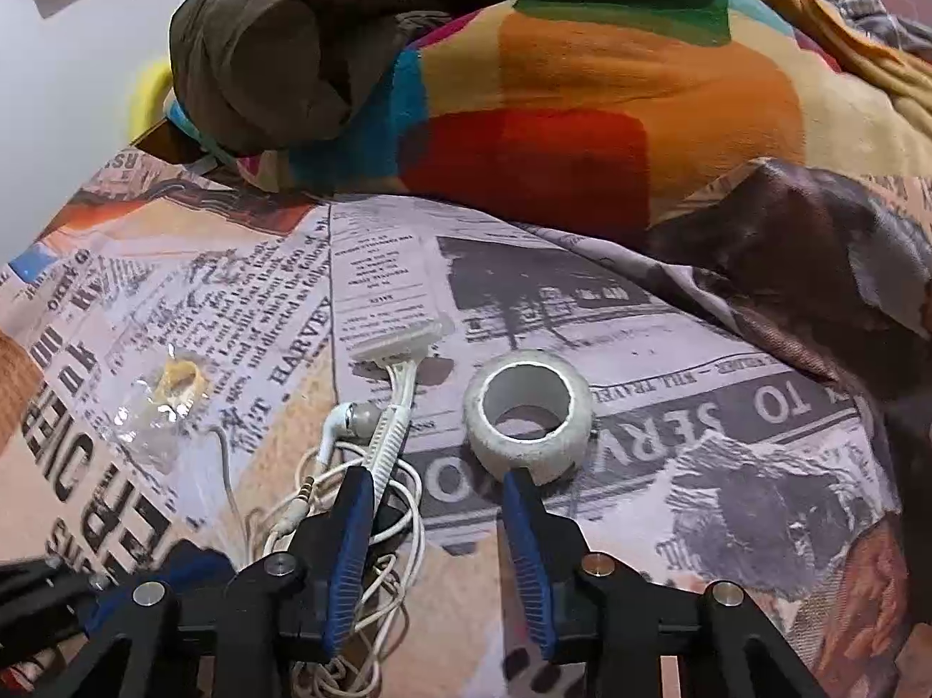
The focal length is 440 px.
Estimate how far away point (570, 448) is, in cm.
11.7
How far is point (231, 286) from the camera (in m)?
0.221
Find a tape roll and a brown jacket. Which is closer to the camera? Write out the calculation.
Tape roll: pixel (518, 379), depth ≈ 13.4 cm
Brown jacket: pixel (284, 43), depth ≈ 17.9 cm
Depths: 13.4 < 17.9
Answer: tape roll
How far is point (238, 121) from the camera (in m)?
0.230
